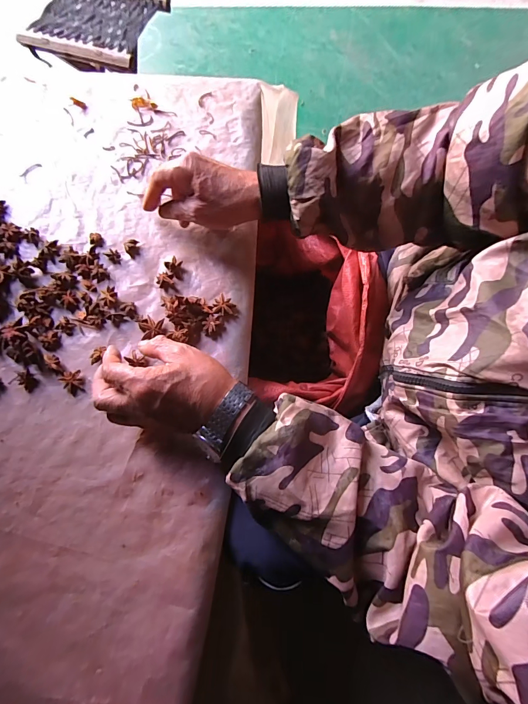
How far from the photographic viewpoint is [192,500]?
33.7 centimetres

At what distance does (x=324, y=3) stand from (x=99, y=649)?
2095 mm

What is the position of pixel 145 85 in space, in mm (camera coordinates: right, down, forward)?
(-179, -393, 516)

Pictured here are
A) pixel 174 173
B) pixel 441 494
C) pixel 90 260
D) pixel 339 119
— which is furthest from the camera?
pixel 339 119

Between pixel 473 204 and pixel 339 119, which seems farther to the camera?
pixel 339 119

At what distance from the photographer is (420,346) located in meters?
0.337

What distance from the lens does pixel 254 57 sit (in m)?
1.354

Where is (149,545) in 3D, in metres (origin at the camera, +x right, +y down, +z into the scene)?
(-0.115, 0.193, 0.321)

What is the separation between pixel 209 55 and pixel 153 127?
1.182m

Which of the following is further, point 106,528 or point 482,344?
point 106,528

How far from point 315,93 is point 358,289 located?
1150 mm

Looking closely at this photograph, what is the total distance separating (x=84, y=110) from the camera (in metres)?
0.498

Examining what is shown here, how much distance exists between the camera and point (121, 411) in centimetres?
30.9

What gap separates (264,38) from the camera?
1.398m

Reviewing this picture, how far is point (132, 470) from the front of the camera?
34.3cm

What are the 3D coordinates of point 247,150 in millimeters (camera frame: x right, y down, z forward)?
(-25, -277, 484)

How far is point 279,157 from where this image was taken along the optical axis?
747mm

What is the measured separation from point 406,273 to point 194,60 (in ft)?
4.516

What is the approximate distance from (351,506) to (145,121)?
1.833 feet

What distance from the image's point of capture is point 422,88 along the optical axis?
3.974 ft

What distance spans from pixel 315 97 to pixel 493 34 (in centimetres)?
73.8

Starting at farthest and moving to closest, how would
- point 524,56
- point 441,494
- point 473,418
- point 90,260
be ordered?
point 524,56 → point 90,260 → point 441,494 → point 473,418

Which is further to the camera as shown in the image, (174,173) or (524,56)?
(524,56)
